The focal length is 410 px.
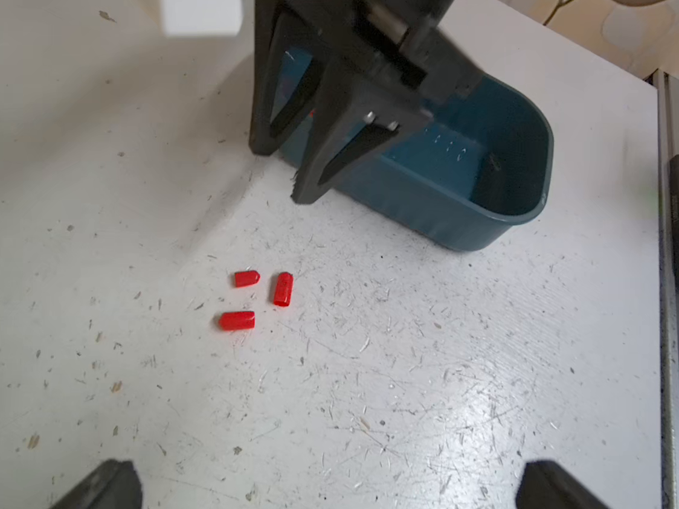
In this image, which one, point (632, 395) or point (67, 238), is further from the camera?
point (632, 395)

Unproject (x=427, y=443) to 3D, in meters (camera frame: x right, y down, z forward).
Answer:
(0.058, 0.117, 0.272)

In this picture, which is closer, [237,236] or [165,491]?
[165,491]

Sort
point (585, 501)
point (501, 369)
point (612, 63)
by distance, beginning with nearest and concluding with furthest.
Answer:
point (585, 501)
point (501, 369)
point (612, 63)

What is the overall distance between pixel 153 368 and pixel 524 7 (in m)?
0.747

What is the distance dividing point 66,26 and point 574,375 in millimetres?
526

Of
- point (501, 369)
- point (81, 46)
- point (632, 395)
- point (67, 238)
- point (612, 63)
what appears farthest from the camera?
point (612, 63)

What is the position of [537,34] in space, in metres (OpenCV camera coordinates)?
(0.291, -0.303, 0.599)

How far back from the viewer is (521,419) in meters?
0.298

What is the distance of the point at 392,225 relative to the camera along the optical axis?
0.352 meters

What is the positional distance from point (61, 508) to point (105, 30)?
423mm

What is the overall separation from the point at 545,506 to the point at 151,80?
0.400 m

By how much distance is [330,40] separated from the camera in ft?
0.574

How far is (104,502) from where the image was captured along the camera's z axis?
8.2cm

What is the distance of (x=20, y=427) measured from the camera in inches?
8.56

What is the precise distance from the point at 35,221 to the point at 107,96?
0.409ft

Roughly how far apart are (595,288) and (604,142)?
0.724 feet

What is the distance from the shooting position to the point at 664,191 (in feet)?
1.597

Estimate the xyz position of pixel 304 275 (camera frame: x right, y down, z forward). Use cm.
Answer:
(-2.7, 1.4, 30.7)

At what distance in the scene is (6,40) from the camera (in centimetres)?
34.0

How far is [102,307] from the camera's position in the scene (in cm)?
25.8

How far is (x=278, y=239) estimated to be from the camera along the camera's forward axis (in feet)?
1.035

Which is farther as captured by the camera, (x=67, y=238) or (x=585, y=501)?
(x=67, y=238)
